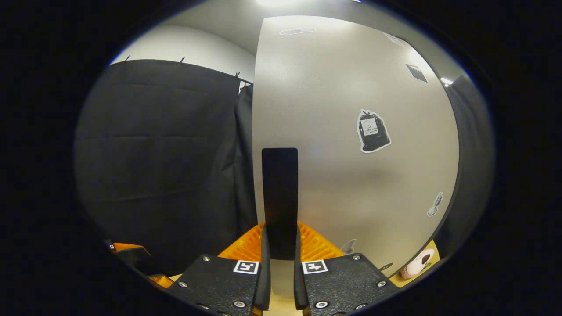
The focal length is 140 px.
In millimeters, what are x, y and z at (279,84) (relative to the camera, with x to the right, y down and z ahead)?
(-3, -131, 180)

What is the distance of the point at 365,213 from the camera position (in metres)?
0.15

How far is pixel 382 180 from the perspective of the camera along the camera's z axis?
136 mm

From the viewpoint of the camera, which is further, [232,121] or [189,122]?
[232,121]

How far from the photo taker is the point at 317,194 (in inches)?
6.83

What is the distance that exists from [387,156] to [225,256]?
19.6 centimetres

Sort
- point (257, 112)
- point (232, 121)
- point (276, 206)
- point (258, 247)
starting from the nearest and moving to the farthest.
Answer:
point (258, 247), point (276, 206), point (257, 112), point (232, 121)

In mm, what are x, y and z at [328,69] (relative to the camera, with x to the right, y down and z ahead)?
(66, -147, 148)

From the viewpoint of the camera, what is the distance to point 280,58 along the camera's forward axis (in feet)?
0.57

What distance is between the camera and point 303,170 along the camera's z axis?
17.9 centimetres

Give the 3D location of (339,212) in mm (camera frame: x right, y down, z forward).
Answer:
(76, 76, 162)

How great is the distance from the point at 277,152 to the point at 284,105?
0.10 meters

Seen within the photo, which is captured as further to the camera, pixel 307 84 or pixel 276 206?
pixel 307 84

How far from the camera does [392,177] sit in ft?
0.42

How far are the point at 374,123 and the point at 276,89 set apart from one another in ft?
0.48

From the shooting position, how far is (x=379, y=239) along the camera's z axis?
13.5 cm

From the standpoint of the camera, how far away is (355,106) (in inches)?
5.61

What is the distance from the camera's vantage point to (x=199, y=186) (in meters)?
0.54

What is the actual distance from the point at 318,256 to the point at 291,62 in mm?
272

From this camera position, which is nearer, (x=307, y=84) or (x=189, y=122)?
(x=307, y=84)

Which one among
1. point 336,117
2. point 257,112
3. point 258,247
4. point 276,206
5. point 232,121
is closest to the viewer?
point 258,247

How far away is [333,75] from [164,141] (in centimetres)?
59.5

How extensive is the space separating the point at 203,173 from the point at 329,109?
1.983 ft
